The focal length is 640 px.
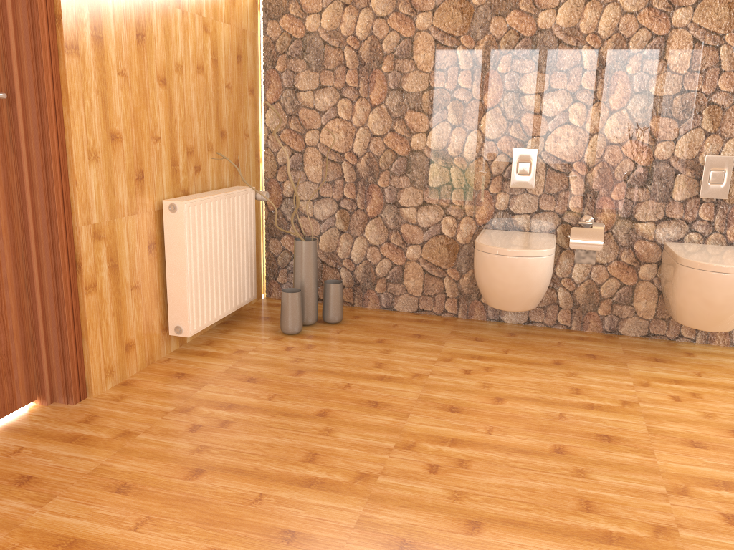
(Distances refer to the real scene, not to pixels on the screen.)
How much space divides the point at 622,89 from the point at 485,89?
0.64 m

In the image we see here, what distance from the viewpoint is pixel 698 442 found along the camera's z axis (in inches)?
86.4

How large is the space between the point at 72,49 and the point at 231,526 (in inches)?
64.1

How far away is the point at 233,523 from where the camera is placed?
1686 mm

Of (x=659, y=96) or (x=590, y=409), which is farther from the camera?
(x=659, y=96)

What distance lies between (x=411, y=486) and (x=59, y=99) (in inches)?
67.1

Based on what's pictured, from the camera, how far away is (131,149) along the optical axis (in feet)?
8.16

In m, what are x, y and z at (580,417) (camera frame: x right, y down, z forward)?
(0.79, 0.53, 2.36)

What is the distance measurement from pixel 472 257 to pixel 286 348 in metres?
1.12

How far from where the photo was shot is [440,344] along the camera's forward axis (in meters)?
3.08

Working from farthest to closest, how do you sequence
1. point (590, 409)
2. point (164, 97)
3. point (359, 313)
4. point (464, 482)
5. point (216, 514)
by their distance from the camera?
1. point (359, 313)
2. point (164, 97)
3. point (590, 409)
4. point (464, 482)
5. point (216, 514)

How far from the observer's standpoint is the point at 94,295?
2355 millimetres

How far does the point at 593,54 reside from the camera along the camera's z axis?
302cm

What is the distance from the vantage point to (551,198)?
127 inches

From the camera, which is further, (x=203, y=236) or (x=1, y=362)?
(x=203, y=236)

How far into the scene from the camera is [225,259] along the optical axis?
3.04 m

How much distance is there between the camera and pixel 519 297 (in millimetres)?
2957

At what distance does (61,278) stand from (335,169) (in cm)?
166

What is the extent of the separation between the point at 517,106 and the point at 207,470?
2257 millimetres

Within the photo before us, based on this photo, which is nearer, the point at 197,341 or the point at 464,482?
the point at 464,482

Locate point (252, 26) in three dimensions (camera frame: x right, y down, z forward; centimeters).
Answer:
(-61, -132, 337)

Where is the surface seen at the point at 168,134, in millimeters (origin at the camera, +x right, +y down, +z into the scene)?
(-849, -603, 2722)

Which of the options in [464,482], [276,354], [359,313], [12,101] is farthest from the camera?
[359,313]
